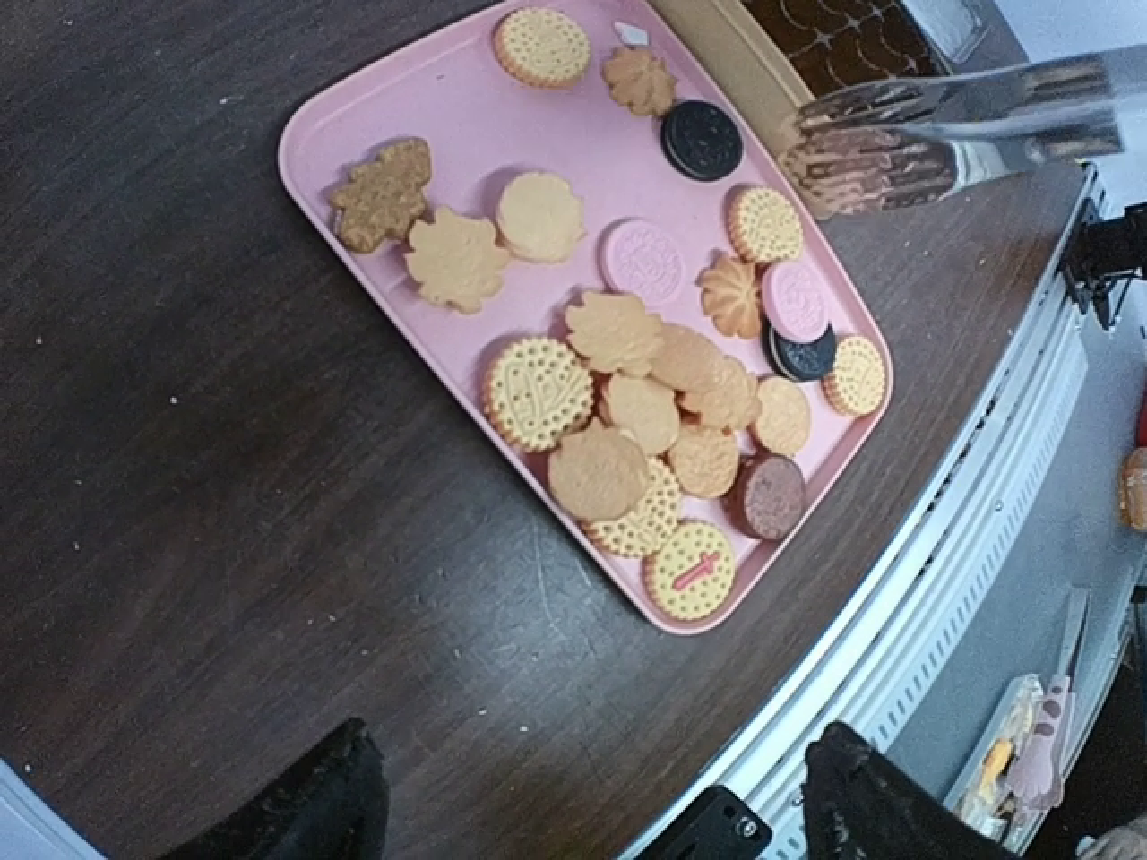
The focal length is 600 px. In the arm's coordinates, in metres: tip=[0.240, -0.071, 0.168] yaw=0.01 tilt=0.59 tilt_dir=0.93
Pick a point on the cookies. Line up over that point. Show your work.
Cookies: pixel (538, 391)
Spot straight below the gripper: (448, 585)
Offset right in the picture ≈ 0.035 m
Offset up in the picture ≈ 0.082 m
Picture right, in the arm's axes = (cos(yaw), sin(yaw)) = (cos(0.01), sin(0.01)) = (1.000, 0.010)
Picture up, in the arm's axes = (-sin(yaw), cos(yaw)) = (-0.010, 1.000)
Move = offset right × picture right + offset up × picture up = 0.035 × (1.000, 0.010) + 0.082 × (-0.010, 1.000) = (0.034, 0.082) m
New position = tip + move = (0.240, -0.071) + (0.034, 0.082) = (0.274, 0.011) m
Length of the move = √(0.034² + 0.082²) = 0.089 m
Already lined up (within 0.02 m)? 0.089 ≥ 0.02, so no
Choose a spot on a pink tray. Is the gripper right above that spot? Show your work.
Pink tray: pixel (448, 108)
Spot straight below the gripper: (448, 585)
Offset right in the picture ≈ -0.009 m
Offset up in the picture ≈ 0.213 m
Picture right, in the arm's axes = (cos(yaw), sin(yaw)) = (cos(0.01), sin(0.01)) = (1.000, 0.010)
Picture up, in the arm's axes = (-sin(yaw), cos(yaw)) = (-0.010, 1.000)
Move = offset right × picture right + offset up × picture up = -0.009 × (1.000, 0.010) + 0.213 × (-0.010, 1.000) = (-0.011, 0.213) m
New position = tip + move = (0.240, -0.071) + (-0.011, 0.213) = (0.229, 0.142) m
Length of the move = √((-0.011)² + 0.213²) = 0.213 m
Lined up (within 0.02 m)? 0.213 ≥ 0.02, so no
